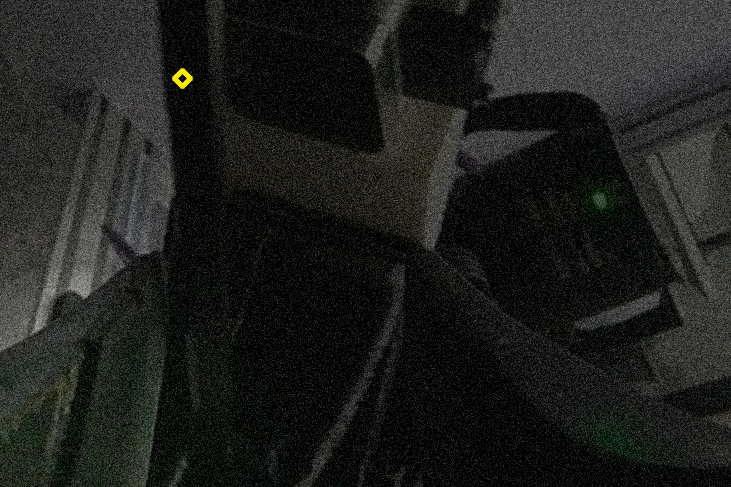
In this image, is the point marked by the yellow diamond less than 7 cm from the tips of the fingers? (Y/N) Y
